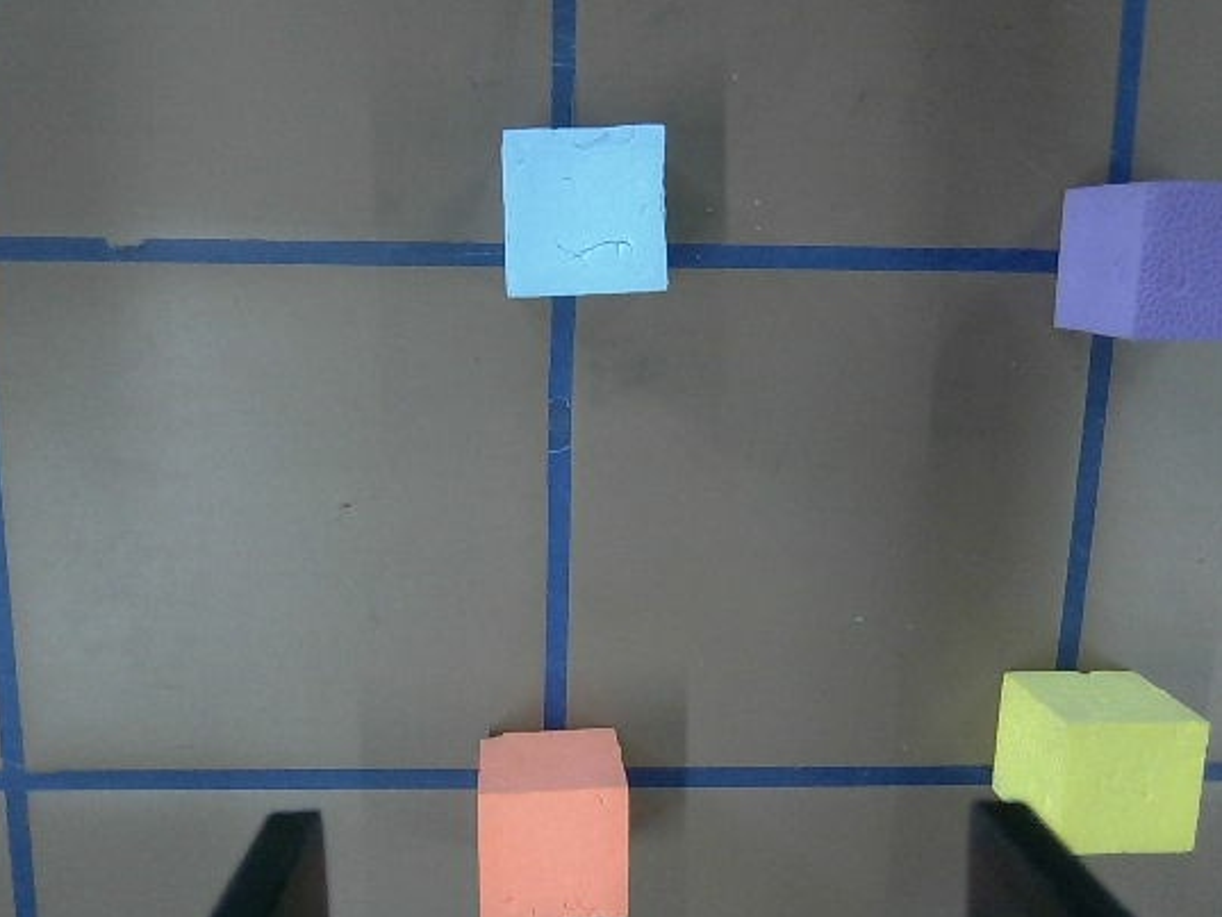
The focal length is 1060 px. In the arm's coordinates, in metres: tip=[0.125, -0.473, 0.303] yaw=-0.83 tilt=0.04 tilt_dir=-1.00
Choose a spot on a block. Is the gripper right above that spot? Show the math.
Block: pixel (1100, 749)
Going straight down, the gripper lands at: (564, 498)
Offset right in the image: about 0.216 m
Offset up in the image: about -0.101 m
Image right, in the arm's axes = (cos(yaw), sin(yaw)) = (cos(-0.83), sin(-0.83)) = (0.675, -0.738)
Image up, in the arm's axes = (-sin(yaw), cos(yaw)) = (0.738, 0.675)
Move = offset right * image right + offset up * image up = 0.216 * (0.675, -0.738) + (-0.101) * (0.738, 0.675) = (0.071, -0.228) m
New position = tip + move = (0.125, -0.473) + (0.071, -0.228) = (0.196, -0.701) m
Distance to move = sqrt(0.071^2 + (-0.228)^2) = 0.239 m
Lined up (within 0.02 m)? 0.239 >= 0.02, so no
